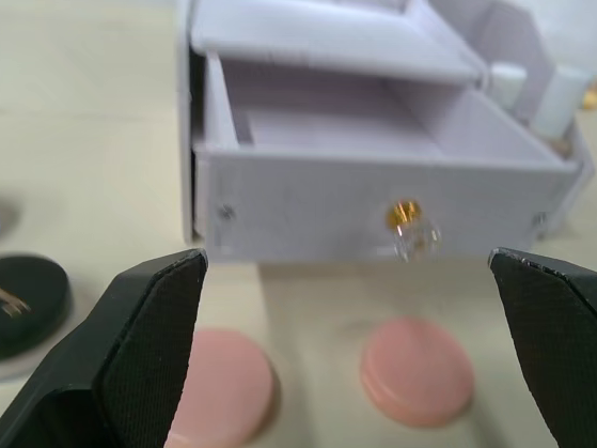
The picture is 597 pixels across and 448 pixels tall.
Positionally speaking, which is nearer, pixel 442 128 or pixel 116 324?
pixel 116 324

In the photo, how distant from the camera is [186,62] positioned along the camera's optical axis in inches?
8.18

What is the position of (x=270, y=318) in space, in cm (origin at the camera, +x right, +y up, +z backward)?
(-1.5, -5.1, -22.8)

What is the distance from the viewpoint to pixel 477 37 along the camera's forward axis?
1.288 feet

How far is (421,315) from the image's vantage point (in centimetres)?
24.1

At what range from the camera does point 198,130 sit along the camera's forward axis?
0.728ft

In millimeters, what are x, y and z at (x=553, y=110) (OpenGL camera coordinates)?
(175, 78, -281)

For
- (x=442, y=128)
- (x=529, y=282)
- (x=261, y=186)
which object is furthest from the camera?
(x=442, y=128)

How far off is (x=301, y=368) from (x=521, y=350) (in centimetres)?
13.5

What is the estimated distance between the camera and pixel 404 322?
0.223 metres

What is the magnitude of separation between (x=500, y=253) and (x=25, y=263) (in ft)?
0.673

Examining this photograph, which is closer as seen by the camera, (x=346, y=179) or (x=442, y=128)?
(x=346, y=179)

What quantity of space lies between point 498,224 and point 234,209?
116mm

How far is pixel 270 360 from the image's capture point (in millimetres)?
207

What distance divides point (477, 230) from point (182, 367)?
0.476ft

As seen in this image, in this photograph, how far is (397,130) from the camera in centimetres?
26.0

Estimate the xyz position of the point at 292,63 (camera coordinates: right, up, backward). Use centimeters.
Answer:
(-0.3, 8.0, -21.0)

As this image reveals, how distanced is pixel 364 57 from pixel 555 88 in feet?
0.484

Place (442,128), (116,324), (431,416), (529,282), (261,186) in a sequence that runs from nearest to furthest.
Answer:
(116,324) < (529,282) < (261,186) < (431,416) < (442,128)

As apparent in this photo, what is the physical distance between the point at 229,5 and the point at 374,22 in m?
0.098

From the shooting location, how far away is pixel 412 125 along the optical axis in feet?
0.881

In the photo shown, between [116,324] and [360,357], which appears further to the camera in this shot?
[360,357]

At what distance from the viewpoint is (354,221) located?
0.165 metres
